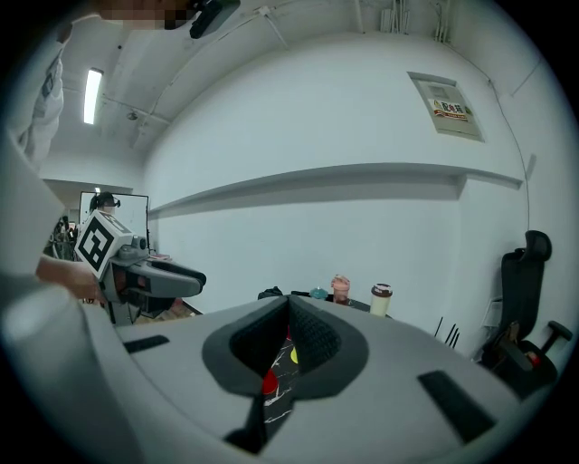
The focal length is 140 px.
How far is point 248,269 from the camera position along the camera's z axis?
108.1 cm

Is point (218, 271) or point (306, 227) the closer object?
point (306, 227)

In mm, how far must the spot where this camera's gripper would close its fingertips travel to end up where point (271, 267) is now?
924

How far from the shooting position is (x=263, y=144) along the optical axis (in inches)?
32.58

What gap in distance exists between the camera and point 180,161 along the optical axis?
1.32 meters

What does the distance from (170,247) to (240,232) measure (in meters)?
1.54

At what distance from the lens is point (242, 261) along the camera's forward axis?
1.11m

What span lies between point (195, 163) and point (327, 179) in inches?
50.99

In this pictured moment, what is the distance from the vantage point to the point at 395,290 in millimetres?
663

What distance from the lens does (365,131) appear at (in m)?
0.58

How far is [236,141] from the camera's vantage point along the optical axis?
930mm

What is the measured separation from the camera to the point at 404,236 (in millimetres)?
652

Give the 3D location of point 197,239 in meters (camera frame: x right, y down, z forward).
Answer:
(-1.022, 0.121, 1.371)

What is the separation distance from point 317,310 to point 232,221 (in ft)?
3.91

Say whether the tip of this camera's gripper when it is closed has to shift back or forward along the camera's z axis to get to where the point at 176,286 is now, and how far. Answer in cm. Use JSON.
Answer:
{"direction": "forward", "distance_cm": 3.1}

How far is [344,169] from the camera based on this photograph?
69.1 cm

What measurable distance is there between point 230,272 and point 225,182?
78.5cm

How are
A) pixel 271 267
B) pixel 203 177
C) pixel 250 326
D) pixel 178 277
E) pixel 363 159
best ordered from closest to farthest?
1. pixel 250 326
2. pixel 178 277
3. pixel 363 159
4. pixel 271 267
5. pixel 203 177

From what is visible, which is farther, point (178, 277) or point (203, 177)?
point (203, 177)

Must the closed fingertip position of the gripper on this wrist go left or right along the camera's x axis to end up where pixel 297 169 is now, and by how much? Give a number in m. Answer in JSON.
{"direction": "right", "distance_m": 0.058}

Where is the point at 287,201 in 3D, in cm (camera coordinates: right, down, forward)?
(-0.7, -19.2, 93.9)

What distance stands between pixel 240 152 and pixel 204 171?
442mm

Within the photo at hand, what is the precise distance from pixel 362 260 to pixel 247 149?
1.08 metres

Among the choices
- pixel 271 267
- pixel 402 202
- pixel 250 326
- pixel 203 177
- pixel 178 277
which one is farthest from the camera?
pixel 203 177

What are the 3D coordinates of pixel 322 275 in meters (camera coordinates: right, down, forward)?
(0.223, 0.305, 0.845)

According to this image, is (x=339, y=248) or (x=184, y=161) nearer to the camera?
(x=339, y=248)

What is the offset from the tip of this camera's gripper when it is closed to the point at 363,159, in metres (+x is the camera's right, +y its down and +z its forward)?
(0.389, -0.405, 0.492)
